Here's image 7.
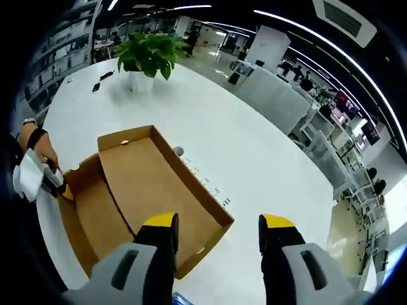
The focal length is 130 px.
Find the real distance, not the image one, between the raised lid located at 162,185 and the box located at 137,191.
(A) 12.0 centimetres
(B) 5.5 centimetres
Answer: B
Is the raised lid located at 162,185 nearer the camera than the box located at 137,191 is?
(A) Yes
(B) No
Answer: B
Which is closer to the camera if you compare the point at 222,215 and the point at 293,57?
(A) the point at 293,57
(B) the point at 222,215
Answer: B
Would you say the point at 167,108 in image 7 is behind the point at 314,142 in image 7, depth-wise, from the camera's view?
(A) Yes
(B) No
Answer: B
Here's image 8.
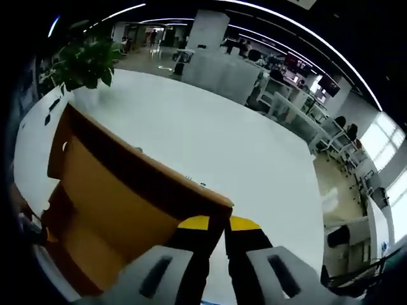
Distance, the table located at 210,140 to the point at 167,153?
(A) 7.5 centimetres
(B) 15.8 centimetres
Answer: B
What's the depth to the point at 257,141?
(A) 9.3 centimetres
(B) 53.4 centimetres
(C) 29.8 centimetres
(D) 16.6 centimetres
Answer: B
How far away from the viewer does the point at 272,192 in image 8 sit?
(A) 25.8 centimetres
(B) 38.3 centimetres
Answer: B
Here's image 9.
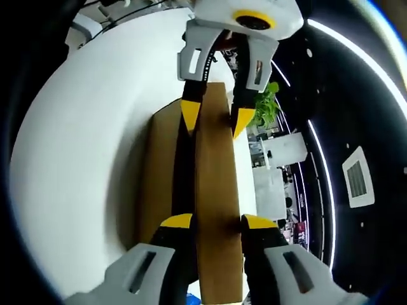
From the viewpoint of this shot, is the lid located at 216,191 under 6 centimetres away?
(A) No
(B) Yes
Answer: A
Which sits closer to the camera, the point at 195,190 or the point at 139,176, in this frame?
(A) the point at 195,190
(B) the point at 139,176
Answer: A
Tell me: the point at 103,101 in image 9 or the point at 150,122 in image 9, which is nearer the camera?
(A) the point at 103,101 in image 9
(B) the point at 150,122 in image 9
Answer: A
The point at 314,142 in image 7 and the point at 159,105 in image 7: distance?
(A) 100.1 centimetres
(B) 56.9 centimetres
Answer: A
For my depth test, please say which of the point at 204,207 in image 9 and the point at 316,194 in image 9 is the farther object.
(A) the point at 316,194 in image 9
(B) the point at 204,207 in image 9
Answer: A
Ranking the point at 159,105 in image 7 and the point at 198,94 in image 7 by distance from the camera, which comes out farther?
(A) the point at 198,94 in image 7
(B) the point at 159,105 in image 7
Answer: A
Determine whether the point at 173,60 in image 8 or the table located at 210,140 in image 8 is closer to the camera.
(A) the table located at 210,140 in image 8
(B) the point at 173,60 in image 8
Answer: A
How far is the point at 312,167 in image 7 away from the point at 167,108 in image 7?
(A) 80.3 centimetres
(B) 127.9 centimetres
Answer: A
